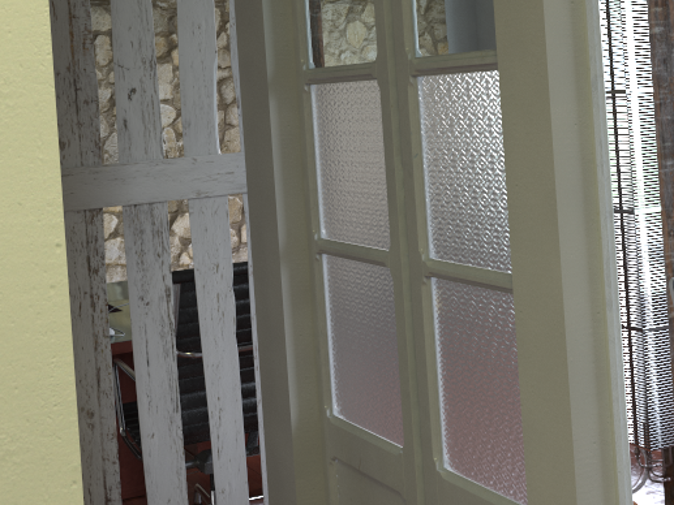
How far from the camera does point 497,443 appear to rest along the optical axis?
2394 millimetres

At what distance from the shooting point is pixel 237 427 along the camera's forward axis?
343 cm

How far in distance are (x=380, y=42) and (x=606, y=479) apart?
3.41 ft

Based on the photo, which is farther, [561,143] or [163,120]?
[163,120]

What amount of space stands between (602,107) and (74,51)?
5.34 feet

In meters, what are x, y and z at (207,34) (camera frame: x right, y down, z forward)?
(-0.37, -0.63, 3.27)

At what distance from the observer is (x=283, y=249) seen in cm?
297

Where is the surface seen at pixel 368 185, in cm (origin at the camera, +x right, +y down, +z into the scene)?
(7, -16, 271)

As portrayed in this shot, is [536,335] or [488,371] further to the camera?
[488,371]

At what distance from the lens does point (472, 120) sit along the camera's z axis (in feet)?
7.58

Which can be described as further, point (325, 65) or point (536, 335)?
point (325, 65)

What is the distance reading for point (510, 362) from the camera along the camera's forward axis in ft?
7.60

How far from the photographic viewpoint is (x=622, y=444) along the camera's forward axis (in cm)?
207

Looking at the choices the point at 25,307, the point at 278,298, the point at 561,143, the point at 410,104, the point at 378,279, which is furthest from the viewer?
the point at 278,298

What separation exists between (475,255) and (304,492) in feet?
3.25

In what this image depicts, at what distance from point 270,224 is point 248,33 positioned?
0.50 m

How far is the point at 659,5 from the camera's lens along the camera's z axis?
12.9ft

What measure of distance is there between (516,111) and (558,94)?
0.10 m

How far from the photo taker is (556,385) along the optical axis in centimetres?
205

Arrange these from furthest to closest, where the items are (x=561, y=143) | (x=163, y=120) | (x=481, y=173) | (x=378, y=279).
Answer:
(x=163, y=120), (x=378, y=279), (x=481, y=173), (x=561, y=143)

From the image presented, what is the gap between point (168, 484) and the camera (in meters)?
3.35

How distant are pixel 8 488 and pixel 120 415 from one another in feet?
11.2

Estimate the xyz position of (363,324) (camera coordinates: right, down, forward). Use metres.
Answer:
(0.06, 0.17, 2.82)
